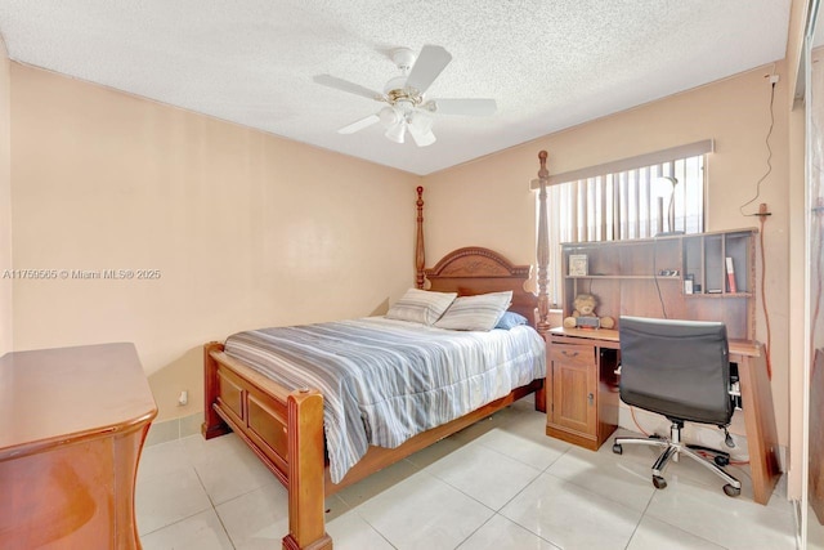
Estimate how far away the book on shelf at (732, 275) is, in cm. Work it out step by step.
Endpoints: (729, 256), (732, 293)
Physical size ≈ 23.7 cm
Size in the image = sqrt((732 - 729)^2 + (293 - 256)^2) = 37 px
Focal length ≈ 360 px
Distance from the camera = focal length * physical size / size in the image = 360 * 23.7 / 37 = 230.6 cm
